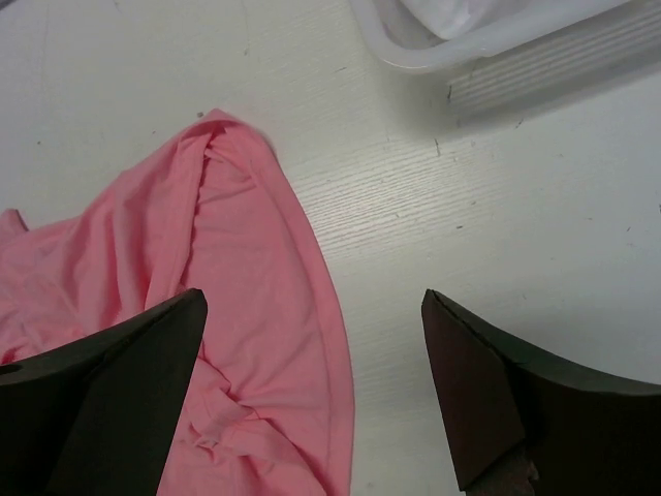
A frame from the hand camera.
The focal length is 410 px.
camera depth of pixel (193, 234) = 0.394 meters.
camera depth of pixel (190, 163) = 0.388 meters.
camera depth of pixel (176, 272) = 0.393 meters.
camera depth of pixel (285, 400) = 0.368 meters.
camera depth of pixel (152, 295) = 0.395 meters.
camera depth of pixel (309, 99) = 0.365 meters.
